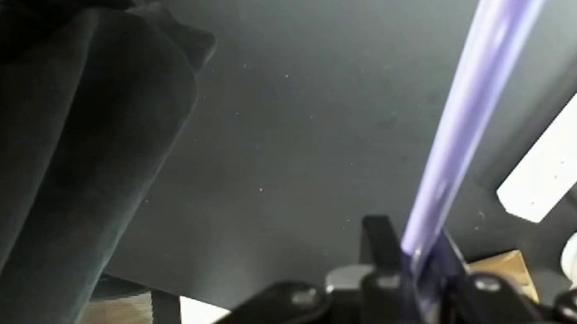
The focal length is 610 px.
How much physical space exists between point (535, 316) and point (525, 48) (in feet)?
1.920

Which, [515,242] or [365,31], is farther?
[515,242]

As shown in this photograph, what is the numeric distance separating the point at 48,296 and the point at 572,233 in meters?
0.718

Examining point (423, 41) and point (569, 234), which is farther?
point (569, 234)

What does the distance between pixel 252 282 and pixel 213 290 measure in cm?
5.6

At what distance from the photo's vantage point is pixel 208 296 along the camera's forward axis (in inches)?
33.03

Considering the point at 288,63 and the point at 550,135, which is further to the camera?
the point at 550,135

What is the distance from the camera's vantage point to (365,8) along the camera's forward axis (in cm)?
61.4

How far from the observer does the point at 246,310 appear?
11.5 cm

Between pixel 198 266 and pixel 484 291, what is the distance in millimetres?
710

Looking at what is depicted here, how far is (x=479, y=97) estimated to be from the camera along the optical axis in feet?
0.360

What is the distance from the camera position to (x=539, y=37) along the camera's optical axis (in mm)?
639

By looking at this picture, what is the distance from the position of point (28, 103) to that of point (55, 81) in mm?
27

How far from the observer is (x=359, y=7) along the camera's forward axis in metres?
0.614

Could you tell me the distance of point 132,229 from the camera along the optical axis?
764 mm

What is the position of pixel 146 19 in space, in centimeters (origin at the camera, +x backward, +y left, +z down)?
(-42.5, 9.8, -9.8)

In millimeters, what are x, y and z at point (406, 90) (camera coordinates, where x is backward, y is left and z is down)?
(-668, -129, -78)

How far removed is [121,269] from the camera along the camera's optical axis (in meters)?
0.802

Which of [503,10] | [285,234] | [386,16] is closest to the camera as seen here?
[503,10]

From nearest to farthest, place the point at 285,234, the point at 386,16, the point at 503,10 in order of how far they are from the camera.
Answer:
the point at 503,10 → the point at 386,16 → the point at 285,234

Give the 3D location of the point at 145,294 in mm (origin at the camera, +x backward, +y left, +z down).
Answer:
(-850, 201, 187)

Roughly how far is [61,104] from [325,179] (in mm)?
468

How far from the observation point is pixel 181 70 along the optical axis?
1.341ft
